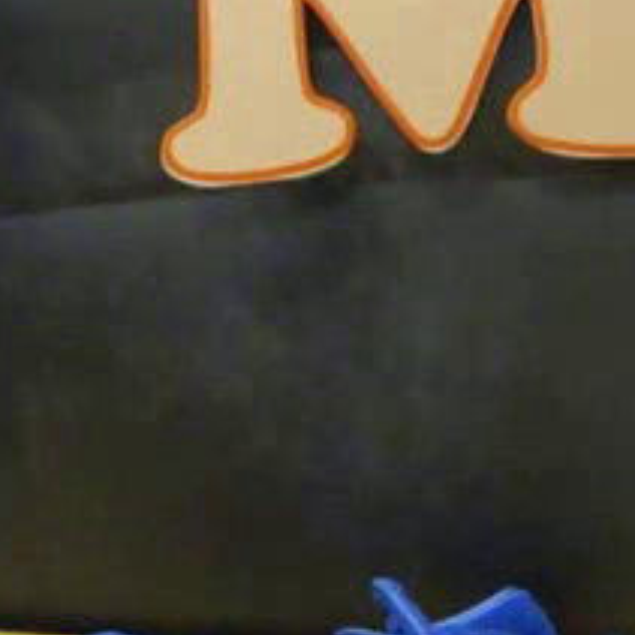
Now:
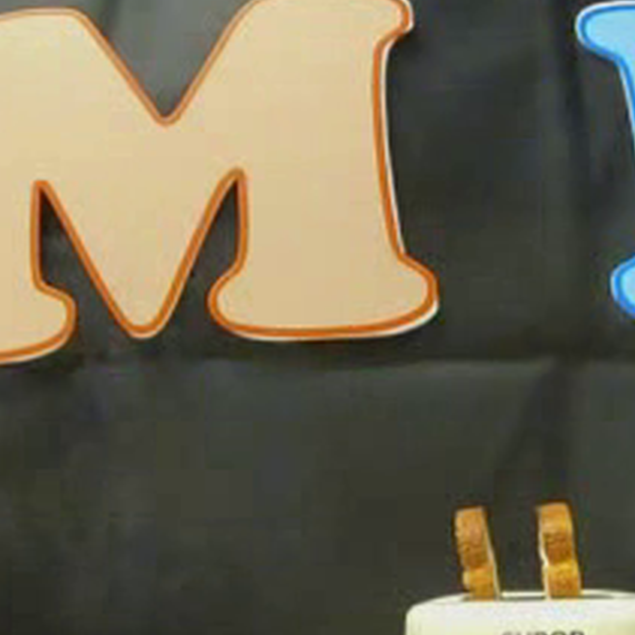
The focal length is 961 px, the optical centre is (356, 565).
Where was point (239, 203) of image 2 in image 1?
[532, 14]
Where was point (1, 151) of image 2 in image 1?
out of view
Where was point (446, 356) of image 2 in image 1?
out of view
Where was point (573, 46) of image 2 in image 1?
out of view
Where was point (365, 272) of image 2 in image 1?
out of view
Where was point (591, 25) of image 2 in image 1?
out of view
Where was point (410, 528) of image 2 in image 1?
out of view
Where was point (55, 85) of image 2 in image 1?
out of view
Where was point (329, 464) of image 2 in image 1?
out of view
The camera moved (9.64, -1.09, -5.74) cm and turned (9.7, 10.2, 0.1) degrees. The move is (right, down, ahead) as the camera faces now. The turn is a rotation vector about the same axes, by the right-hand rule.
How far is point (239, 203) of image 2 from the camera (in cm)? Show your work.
In image 1: (532, 14)
Lens distortion: too large to triangulate
Depth by eye ≈ 64.0 cm
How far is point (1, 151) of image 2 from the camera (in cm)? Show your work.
In image 1: out of view, so can't triangulate
Depth by eye ≈ 63.5 cm
